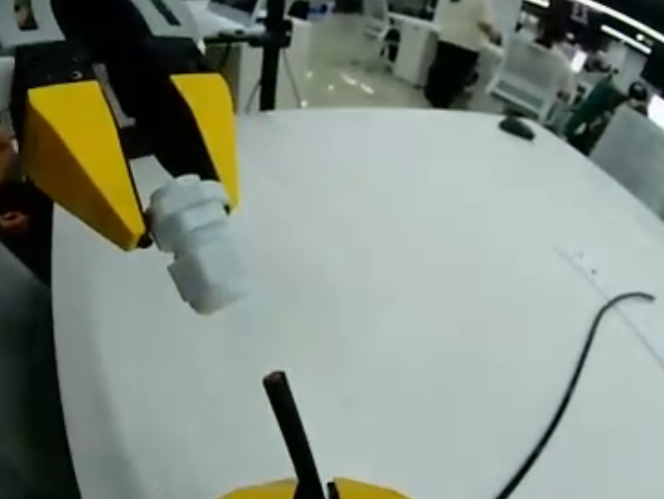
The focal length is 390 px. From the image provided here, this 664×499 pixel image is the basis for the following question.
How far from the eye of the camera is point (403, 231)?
16.91 inches

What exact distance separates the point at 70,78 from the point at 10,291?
270 mm

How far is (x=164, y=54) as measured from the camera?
11.1 centimetres

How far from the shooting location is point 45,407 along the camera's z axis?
205mm

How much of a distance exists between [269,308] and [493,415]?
0.199 metres

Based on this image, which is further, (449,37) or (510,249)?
(449,37)

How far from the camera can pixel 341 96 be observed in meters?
3.244

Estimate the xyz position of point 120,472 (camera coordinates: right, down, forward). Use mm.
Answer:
(-126, 132, 181)

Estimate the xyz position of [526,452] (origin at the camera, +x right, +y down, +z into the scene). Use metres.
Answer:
(0.153, 0.148, 0.241)

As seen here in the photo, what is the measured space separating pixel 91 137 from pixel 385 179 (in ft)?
1.517

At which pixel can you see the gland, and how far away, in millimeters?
(201, 245), 86 millimeters

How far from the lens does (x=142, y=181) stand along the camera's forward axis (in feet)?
1.382

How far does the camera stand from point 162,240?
8.7 cm

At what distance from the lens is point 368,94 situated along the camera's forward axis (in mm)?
3434

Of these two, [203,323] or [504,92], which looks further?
[504,92]

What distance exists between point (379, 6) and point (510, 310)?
4542 millimetres

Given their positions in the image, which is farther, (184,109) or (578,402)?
(578,402)

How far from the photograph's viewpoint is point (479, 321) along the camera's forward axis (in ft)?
1.119
